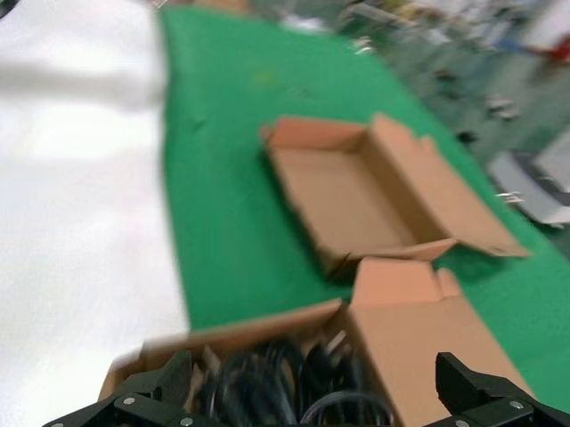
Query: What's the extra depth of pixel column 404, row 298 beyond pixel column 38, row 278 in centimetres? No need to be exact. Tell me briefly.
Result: 8 cm.
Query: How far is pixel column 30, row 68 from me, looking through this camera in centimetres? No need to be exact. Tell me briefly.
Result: Depth: 49 cm.
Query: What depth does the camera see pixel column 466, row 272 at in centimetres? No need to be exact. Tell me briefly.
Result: Depth: 51 cm.
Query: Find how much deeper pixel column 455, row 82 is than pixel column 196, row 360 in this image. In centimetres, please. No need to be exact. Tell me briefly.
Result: Close to 368 cm.
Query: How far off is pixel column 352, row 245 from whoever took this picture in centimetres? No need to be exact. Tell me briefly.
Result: Roughly 47 cm from the viewpoint.
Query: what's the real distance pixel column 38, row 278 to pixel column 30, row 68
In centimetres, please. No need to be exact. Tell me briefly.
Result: 35 cm or so.
